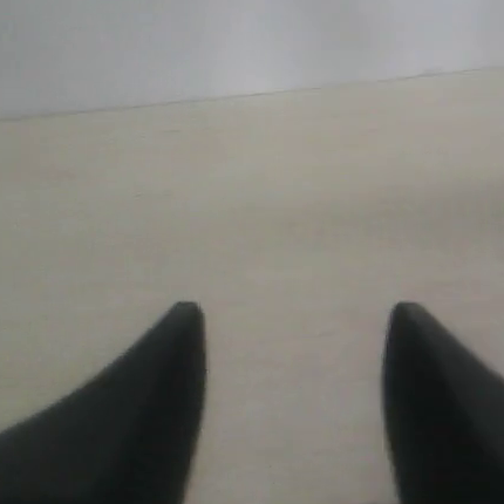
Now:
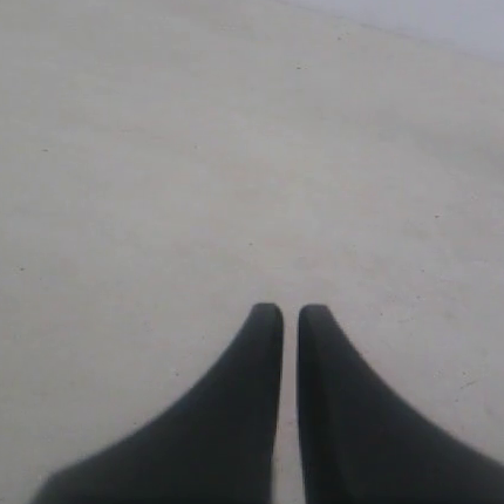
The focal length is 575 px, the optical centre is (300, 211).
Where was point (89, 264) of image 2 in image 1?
out of view
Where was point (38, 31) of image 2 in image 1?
out of view
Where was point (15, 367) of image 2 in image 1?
out of view
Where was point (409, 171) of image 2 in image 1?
[289, 295]
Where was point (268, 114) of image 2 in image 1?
[127, 287]
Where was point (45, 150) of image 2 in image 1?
out of view
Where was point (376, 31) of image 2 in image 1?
[229, 109]
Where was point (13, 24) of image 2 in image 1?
out of view
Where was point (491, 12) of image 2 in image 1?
[335, 50]
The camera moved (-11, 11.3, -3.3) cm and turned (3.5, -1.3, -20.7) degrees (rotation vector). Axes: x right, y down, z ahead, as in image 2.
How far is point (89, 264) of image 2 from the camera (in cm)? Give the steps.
Match in image 1: out of view, so can't triangulate
Depth ≈ 31.0 cm
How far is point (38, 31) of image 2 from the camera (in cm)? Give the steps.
Match in image 1: out of view, so can't triangulate
Depth ≈ 47.1 cm
